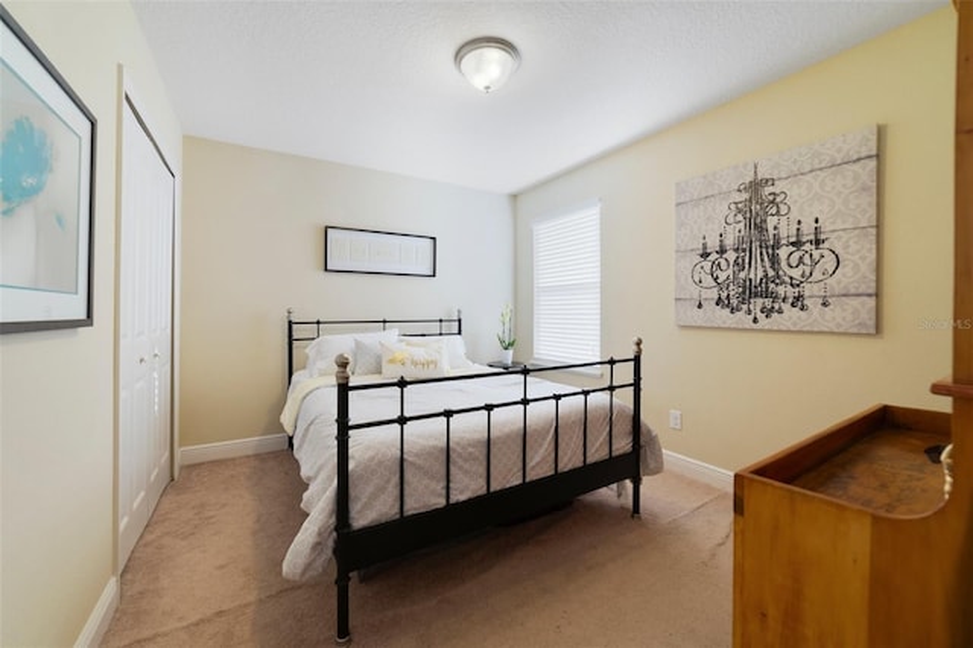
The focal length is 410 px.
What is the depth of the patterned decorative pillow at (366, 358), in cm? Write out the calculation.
Edge pixels: (366, 338), (366, 374)
Real span ≈ 27.8 cm
Span in pixels = 374 − 338 = 36 px
Distance from the camera = focal length × real span ÷ span in pixels = 410 × 27.8 ÷ 36 = 316.6 cm
